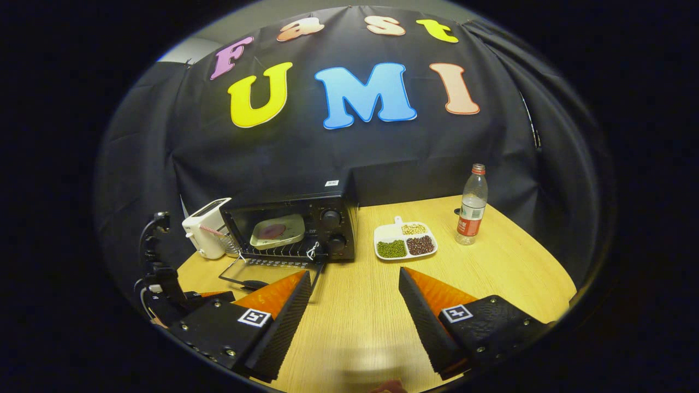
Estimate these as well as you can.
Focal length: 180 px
Estimate how far from the lens pixel (447, 141) is. In inches, please.

19.8

Depth to pixel (325, 118), please. In inches, please.

19.9

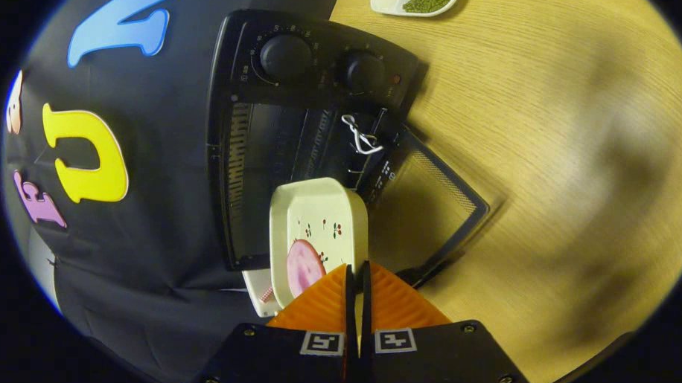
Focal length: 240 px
Estimate how far from the lens pixel (487, 105) is. In inches, please.

5.7

Depth to pixel (558, 146), please. In inches, please.

4.0

